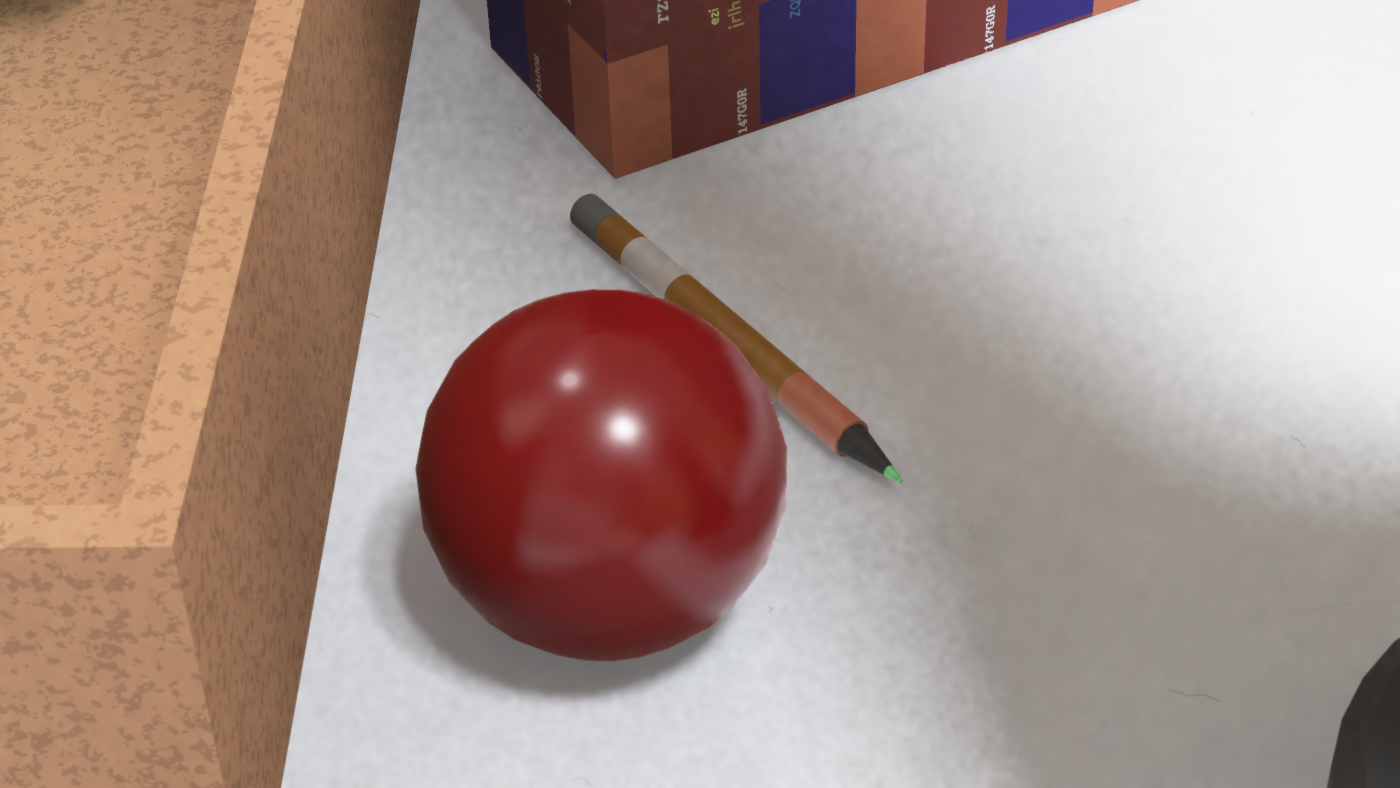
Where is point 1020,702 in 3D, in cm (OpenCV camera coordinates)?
(4.9, 4.7, 39.6)

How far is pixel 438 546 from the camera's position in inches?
15.16

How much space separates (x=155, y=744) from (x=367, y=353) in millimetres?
136

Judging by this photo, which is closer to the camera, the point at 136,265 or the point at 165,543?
the point at 165,543

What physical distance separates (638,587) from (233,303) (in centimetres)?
7.1

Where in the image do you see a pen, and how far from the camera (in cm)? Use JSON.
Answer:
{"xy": [755, 346], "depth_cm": 45.3}

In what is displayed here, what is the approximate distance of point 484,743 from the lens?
39.2 centimetres

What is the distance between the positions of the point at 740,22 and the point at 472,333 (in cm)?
8.3

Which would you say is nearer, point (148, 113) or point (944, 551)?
point (944, 551)

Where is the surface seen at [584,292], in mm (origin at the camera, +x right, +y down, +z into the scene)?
(-17, -15, 389)

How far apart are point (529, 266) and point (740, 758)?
5.09 inches

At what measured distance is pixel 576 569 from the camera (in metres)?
0.37

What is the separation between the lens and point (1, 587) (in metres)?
0.32

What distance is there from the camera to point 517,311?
39.1cm

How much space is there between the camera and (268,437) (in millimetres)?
380

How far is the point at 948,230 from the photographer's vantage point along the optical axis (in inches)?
19.25

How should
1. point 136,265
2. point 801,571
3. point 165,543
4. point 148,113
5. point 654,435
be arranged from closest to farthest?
point 165,543 → point 654,435 → point 801,571 → point 136,265 → point 148,113

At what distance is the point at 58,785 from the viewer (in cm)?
34.6
